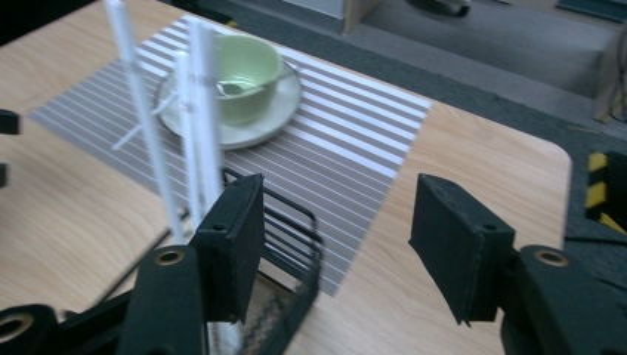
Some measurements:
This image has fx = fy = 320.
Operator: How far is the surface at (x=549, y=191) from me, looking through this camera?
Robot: 353 millimetres
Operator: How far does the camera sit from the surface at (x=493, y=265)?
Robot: 70 millimetres
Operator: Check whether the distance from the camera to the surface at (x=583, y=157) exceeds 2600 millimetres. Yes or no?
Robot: No
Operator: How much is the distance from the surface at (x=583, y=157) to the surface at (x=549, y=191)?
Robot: 1043 millimetres
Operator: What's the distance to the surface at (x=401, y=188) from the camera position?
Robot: 353 millimetres
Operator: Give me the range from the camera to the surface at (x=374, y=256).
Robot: 308 millimetres
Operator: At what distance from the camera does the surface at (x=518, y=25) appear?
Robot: 1616 millimetres
